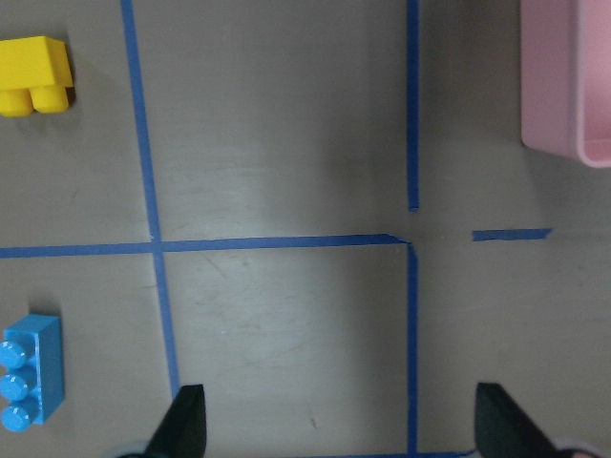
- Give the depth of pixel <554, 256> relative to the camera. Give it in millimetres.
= 421
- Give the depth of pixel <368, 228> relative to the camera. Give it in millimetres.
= 413
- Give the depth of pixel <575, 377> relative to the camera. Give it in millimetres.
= 450
